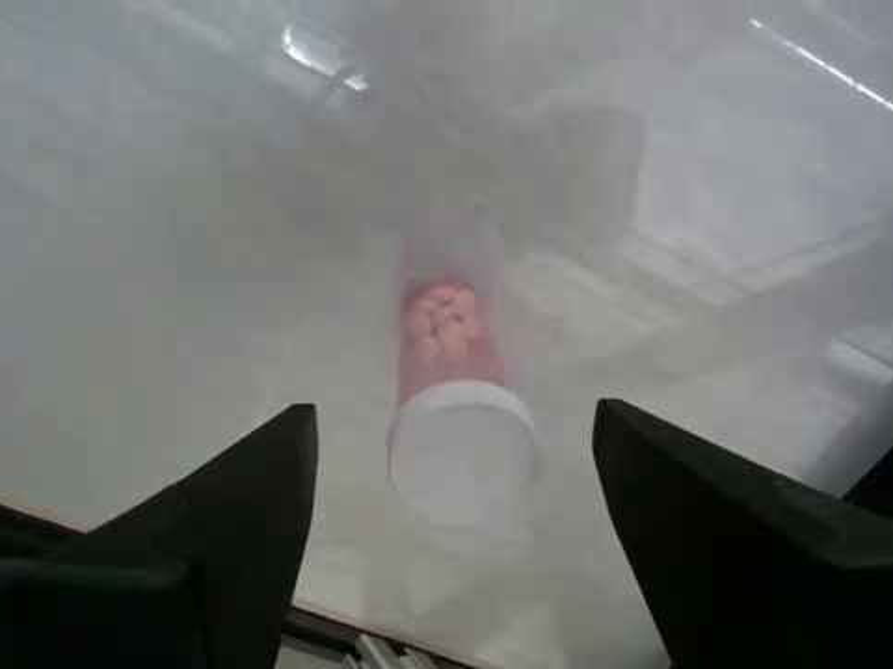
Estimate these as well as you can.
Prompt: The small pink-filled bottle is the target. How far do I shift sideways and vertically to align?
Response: left by 2 millimeters, then up by 2 millimeters

